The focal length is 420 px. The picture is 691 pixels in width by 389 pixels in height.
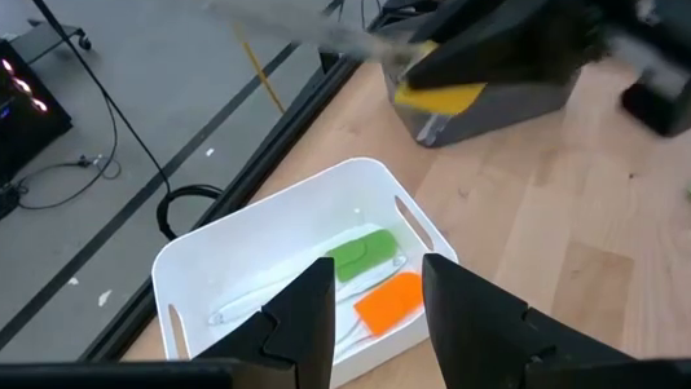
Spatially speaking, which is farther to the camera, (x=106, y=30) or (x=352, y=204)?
(x=106, y=30)

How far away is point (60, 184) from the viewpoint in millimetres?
1867

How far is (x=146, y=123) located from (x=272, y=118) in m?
0.67

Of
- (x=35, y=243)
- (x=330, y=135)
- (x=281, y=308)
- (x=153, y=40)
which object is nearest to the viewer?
(x=281, y=308)

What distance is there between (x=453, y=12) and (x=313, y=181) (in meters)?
0.18

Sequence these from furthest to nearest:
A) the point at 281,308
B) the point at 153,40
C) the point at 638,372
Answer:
the point at 153,40 → the point at 281,308 → the point at 638,372

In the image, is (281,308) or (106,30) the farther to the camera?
(106,30)

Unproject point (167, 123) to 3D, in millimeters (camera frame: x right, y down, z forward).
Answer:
(-875, -349, 2033)

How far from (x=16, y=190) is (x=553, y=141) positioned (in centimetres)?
225.2

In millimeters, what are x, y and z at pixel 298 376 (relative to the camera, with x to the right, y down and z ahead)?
(-7, 26, 59)

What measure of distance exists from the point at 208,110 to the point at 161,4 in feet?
4.92

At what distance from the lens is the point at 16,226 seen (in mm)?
1729

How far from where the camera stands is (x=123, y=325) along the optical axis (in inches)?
13.89

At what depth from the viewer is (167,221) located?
140.9 centimetres

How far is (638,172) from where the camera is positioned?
39.6 cm

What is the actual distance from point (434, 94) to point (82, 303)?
1.61 meters

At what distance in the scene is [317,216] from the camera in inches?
14.64

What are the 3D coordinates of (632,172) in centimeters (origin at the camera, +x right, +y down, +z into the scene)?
(27.0, -2.1, 39.7)

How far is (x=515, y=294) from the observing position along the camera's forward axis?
1.102ft

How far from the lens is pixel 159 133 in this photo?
1995 millimetres

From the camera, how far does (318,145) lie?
48.7cm

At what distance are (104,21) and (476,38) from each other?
349.8 cm
